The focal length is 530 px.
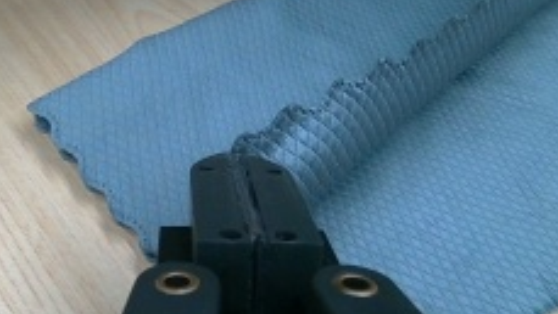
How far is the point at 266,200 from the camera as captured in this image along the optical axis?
0.090m

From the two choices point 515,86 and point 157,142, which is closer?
point 157,142

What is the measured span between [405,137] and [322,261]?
0.101 m

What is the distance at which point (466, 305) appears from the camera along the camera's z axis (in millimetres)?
134

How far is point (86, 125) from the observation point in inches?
6.04

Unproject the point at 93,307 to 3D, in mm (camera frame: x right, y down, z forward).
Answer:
(-44, 36, 121)

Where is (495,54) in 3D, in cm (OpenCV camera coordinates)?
(7.6, -3.6, 20.6)

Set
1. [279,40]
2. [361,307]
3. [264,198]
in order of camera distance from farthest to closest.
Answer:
[279,40], [264,198], [361,307]

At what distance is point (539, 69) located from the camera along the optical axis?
206mm

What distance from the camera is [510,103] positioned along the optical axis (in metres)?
0.190

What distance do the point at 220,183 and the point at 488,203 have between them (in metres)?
0.096

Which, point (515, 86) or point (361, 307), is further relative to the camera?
point (515, 86)

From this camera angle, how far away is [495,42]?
20.4 cm

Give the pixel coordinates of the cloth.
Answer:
[408, 37]

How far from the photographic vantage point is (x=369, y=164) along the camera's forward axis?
6.48 inches

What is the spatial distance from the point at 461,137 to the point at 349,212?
0.053m

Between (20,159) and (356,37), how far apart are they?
124mm

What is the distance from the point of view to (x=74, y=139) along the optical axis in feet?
0.490
